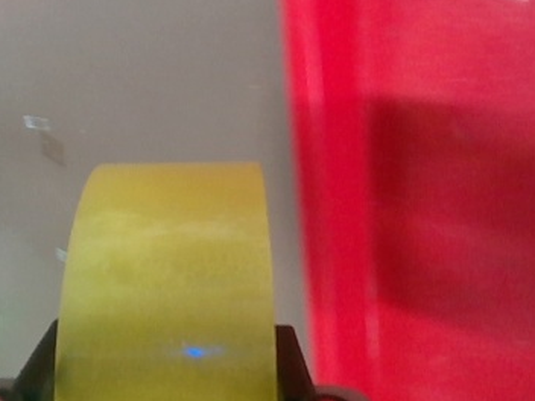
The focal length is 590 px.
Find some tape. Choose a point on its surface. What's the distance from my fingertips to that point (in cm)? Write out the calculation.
Where the fingertips would meet: pixel (178, 354), depth ≈ 16.4 cm
Tape: pixel (167, 357), depth ≈ 12.4 cm
Forward = object depth - fingertip depth = 12.4 - 16.4 = -4.0 cm
Right of the fingertips ≈ 0.1 cm
Down from the fingertips ≈ -1.4 cm
Distance = √(forward² + right² + down²) = √((-4.0)² + 0.1² + (-1.4)²) = 4.2 cm
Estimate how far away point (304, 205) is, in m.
0.293
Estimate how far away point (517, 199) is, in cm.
25.4
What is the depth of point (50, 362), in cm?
13.9
